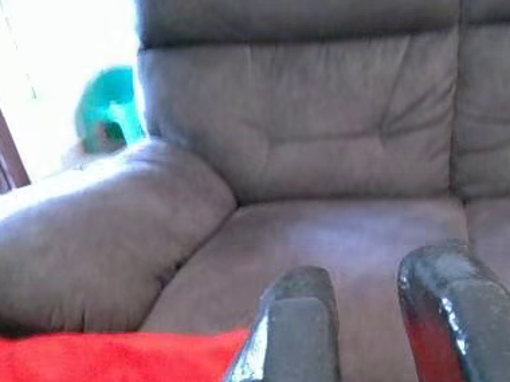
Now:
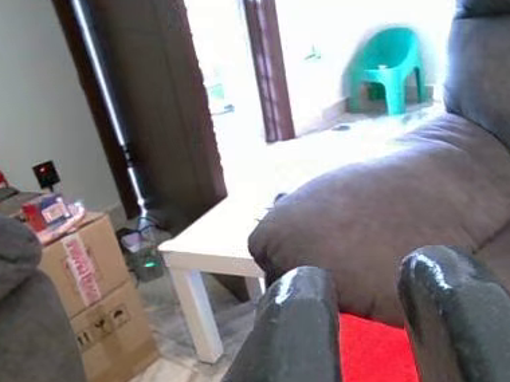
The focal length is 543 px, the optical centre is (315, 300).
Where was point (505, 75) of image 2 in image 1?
[189, 99]
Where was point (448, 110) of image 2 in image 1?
[151, 134]
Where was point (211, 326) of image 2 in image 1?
out of view
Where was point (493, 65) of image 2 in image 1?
[177, 91]
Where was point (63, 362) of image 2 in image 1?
out of view
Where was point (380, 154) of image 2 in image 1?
[79, 182]
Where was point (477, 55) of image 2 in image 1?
[162, 83]
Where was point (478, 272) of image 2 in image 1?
on the gripper
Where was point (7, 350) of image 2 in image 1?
out of view
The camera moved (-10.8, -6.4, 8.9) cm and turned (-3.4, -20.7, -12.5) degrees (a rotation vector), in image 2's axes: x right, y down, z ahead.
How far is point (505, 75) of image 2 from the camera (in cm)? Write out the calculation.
Match in image 1: (189, 99)
Lens distortion: small
With the camera's turn undone = (189, 99) rotated by (3.4, 20.7, 12.5) degrees = (437, 61)
Disparity in x = 437 − 505 = -68 px
Pixels from centre = 437 − 315 = 122 px
Depth = (focal length × move right − pixels from centre × move ahead) / disparity = (543 × (-10.8) − 122 × 8.9) / (-68) = (-5864.4 − 1085.8) / (-68) = -6950.2 / (-68) = 102.2 cm
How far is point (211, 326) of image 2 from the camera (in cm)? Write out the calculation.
Match in image 1: out of view, so can't triangulate
Depth by eye ≈ 138.3 cm
